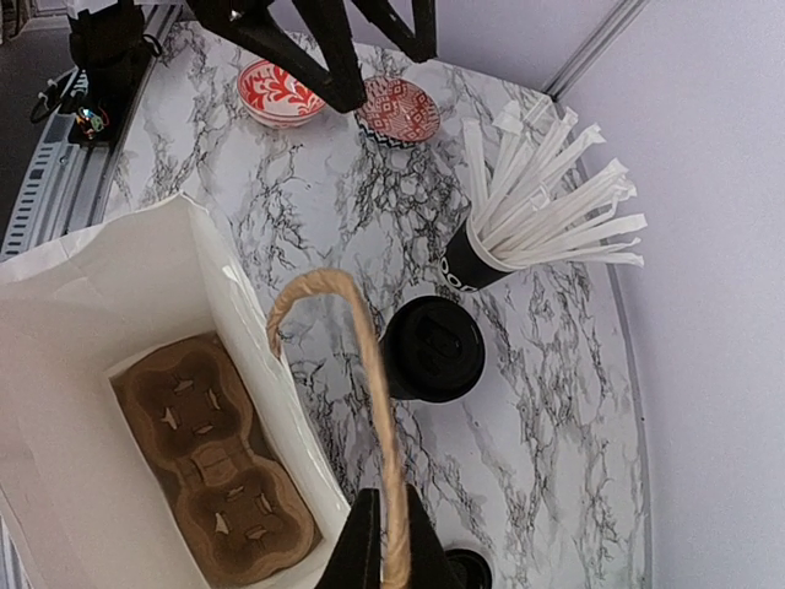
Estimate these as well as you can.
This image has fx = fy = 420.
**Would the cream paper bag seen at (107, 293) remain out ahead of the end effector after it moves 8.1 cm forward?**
yes

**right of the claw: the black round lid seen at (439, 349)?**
yes

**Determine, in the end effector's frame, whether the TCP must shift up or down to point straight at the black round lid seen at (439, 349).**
down

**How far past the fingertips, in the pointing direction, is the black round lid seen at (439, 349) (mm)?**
roughly 215 mm

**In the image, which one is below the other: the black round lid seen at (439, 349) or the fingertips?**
the fingertips

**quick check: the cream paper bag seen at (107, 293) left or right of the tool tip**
left

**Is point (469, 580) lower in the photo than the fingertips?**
yes

